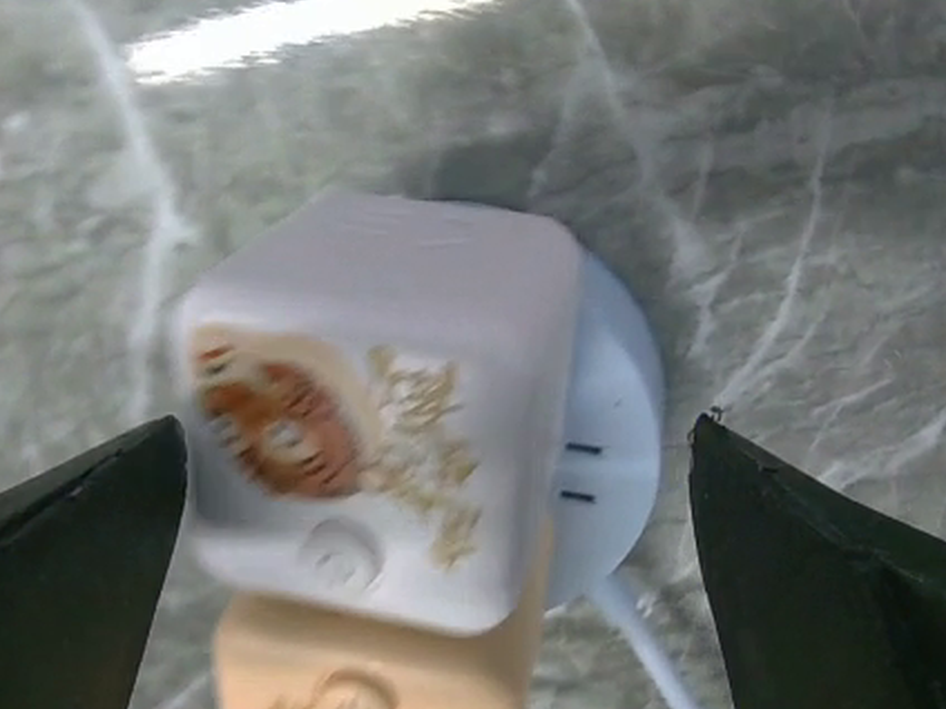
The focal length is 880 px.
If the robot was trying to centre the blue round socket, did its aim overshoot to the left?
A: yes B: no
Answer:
A
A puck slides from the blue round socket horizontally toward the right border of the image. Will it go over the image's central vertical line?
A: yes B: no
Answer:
B
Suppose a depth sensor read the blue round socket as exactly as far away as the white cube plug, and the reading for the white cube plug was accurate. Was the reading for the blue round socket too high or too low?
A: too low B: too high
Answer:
A
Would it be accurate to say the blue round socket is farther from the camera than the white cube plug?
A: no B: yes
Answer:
B
